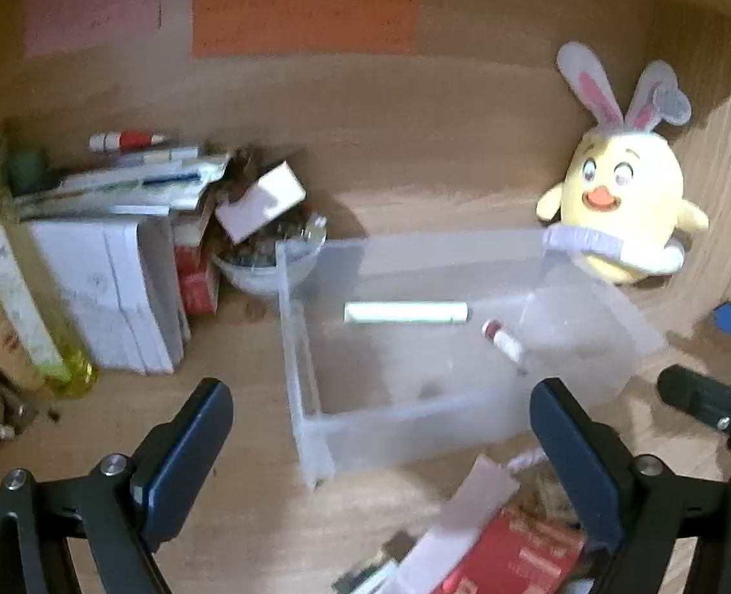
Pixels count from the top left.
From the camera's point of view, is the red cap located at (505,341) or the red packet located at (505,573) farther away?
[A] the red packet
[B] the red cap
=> B
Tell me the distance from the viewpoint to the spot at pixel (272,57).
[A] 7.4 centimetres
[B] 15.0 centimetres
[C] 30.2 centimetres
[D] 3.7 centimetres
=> C
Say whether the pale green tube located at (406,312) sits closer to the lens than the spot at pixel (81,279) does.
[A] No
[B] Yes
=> A
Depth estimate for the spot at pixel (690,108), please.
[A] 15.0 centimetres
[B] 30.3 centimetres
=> B
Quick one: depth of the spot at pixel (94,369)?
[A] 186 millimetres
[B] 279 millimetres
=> B
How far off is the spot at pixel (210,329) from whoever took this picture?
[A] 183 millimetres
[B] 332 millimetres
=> B
